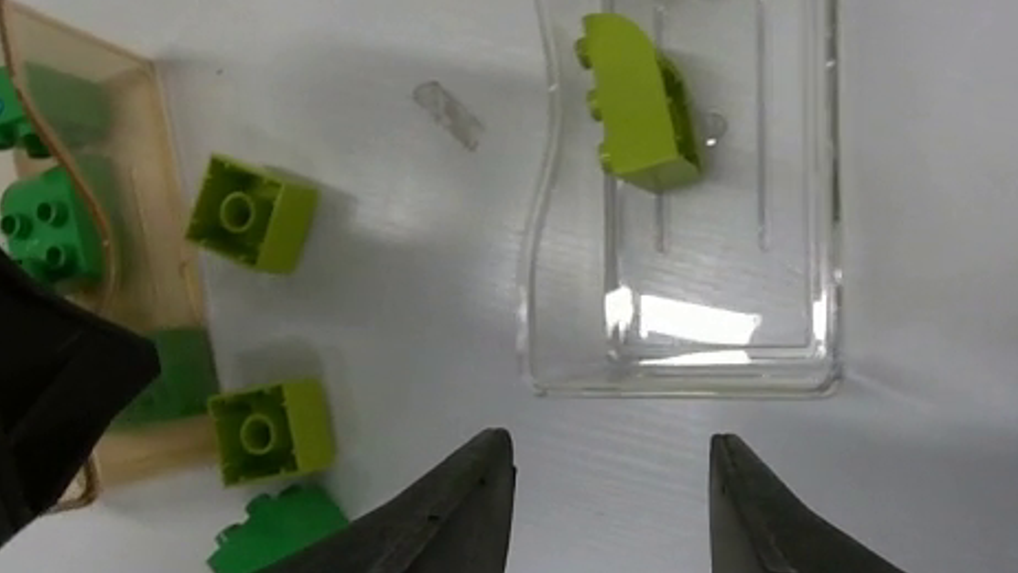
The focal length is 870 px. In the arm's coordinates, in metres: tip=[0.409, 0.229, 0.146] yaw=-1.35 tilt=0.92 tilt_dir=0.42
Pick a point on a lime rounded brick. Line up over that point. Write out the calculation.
Lime rounded brick: at (252, 217)
Spot straight below the gripper: (727, 411)
Error right in the image ≈ -0.153 m
Error up in the image ≈ 0.063 m
Image right, in the arm's axes = (cos(yaw), sin(yaw)) = (cos(-1.35), sin(-1.35)) = (0.219, -0.976)
Image up, in the arm's axes = (-sin(yaw), cos(yaw)) = (0.976, 0.219)
Move = error right × image right + error up × image up = -0.153 × (0.219, -0.976) + 0.063 × (0.976, 0.219) = (0.028, 0.163) m
Target = tip + move = (0.409, 0.229) + (0.028, 0.163) = (0.437, 0.392) m
Distance to move = √(0.028² + 0.163²) = 0.165 m
Lined up already (within 0.02 m)? 0.165 ≥ 0.02, so no
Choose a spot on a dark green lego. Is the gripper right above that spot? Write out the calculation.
Dark green lego: at (285, 523)
Spot straight below the gripper: (727, 411)
Error right in the image ≈ -0.140 m
Error up in the image ≈ -0.037 m
Image right, in the arm's axes = (cos(yaw), sin(yaw)) = (cos(-1.35), sin(-1.35)) = (0.219, -0.976)
Image up, in the arm's axes = (-sin(yaw), cos(yaw)) = (0.976, 0.219)
Move = error right × image right + error up × image up = -0.140 × (0.219, -0.976) + (-0.037) × (0.976, 0.219) = (-0.067, 0.129) m
Target = tip + move = (0.409, 0.229) + (-0.067, 0.129) = (0.342, 0.358) m
Distance to move = √((-0.067)² + 0.129²) = 0.145 m
Lined up (within 0.02 m)? 0.145 ≥ 0.02, so no
